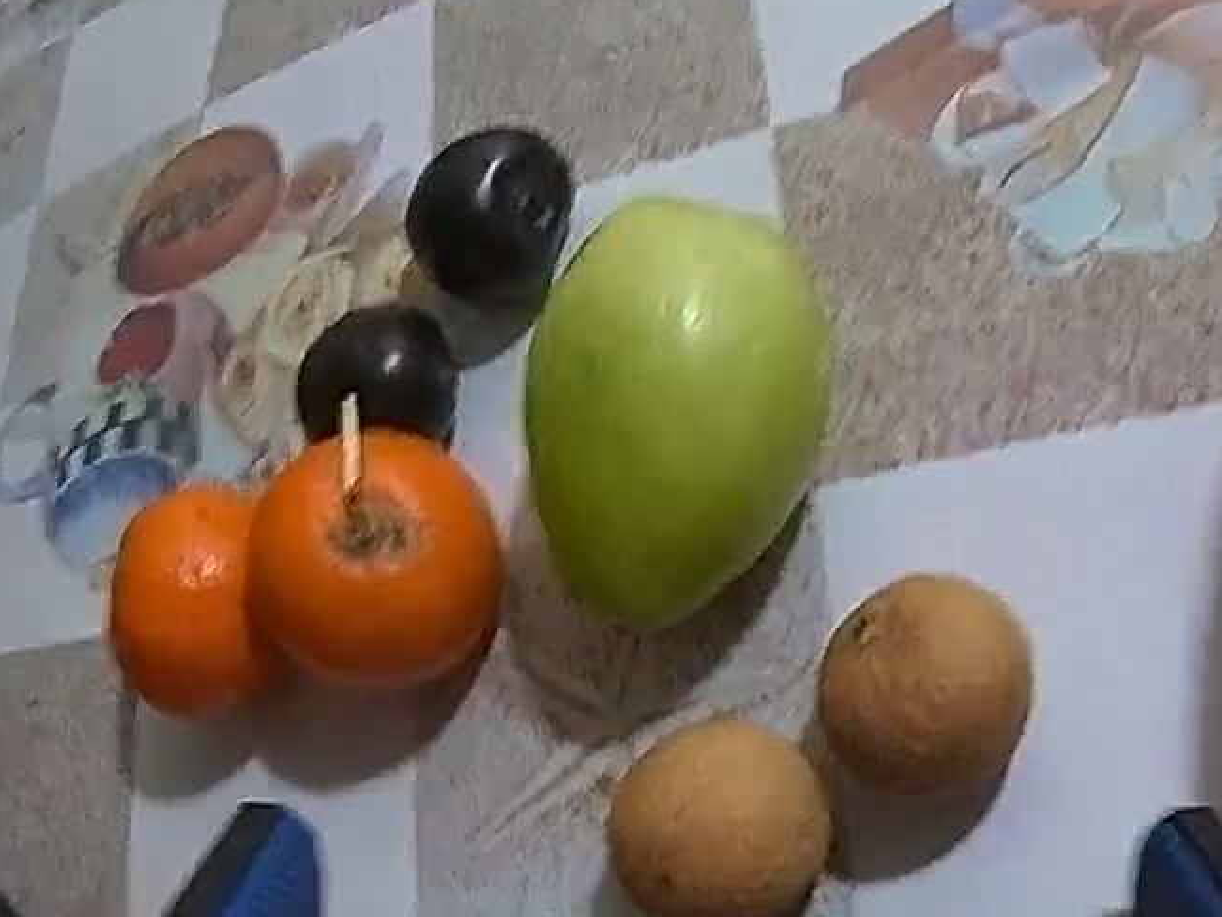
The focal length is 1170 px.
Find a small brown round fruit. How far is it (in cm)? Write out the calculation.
Location: (928, 661)
Endpoints: (925, 574), (925, 794)
Span in the image = 794 - 574 = 220 px
Actual span ≈ 2.4 cm
Depth = focal length · actual span / span in the image = 1170 · 2.4 / 220 = 12.8 cm
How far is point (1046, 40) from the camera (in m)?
0.16
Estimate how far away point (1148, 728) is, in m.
0.13
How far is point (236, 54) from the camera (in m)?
0.24
